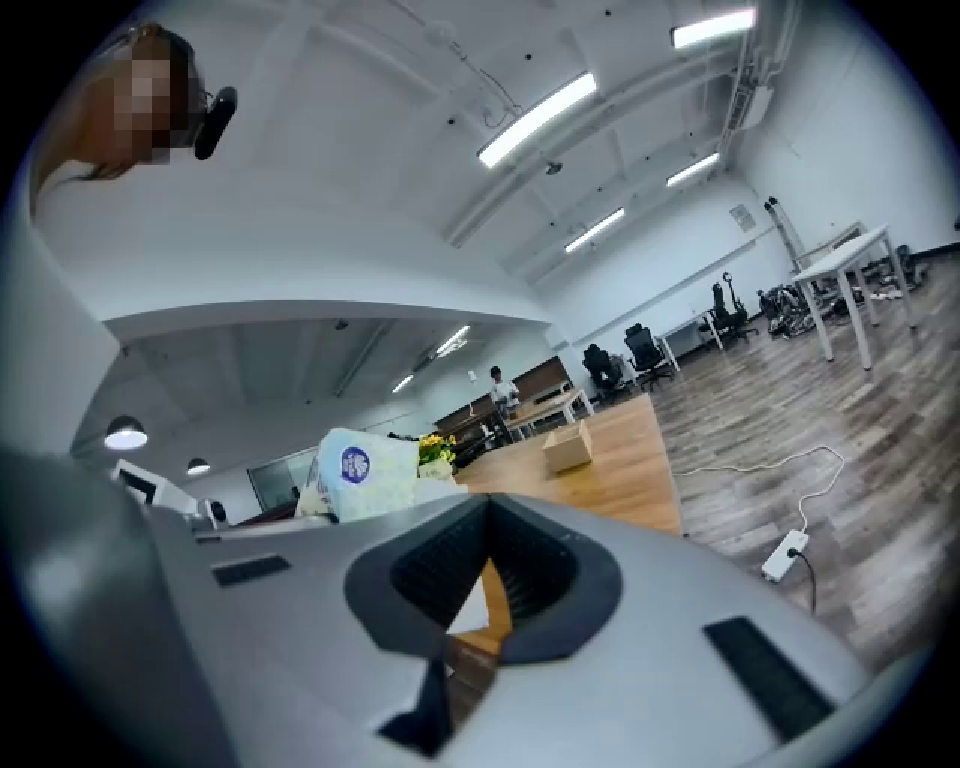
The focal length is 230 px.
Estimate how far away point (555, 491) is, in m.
0.52
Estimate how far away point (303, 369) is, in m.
4.45
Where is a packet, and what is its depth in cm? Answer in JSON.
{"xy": [366, 474], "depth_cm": 13.5}
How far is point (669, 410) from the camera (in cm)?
233.6
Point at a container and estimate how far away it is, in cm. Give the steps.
Pixel: (567, 449)
Edges: (545, 456), (590, 440)
Size in the image = sqrt((590 - 545)**2 + (456 - 440)**2) = 48 px
Real size ~ 13.4 cm
Depth = focal length * real size / size in the image = 230 * 13.4 / 48 = 64.2 cm
